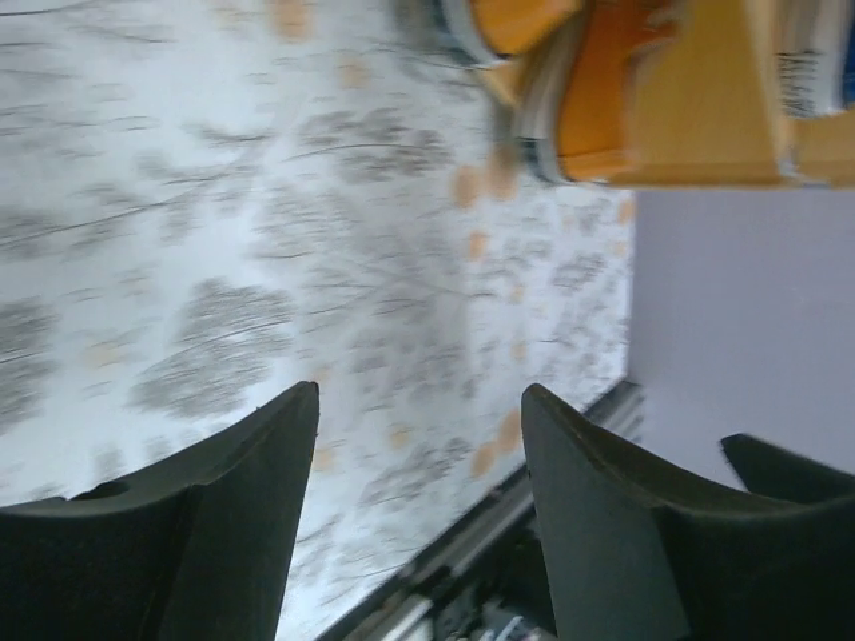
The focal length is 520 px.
- whats the distance to the orange shoe seen at (571, 120) from the gripper fingers
- 223 millimetres
